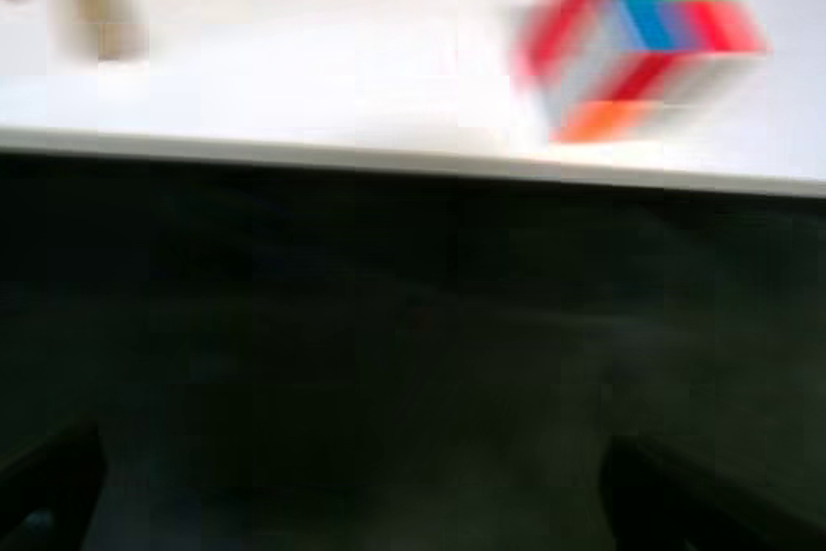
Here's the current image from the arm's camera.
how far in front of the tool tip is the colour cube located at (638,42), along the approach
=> I'd say 116 mm.
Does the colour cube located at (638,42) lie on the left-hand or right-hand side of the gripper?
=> The answer is right.
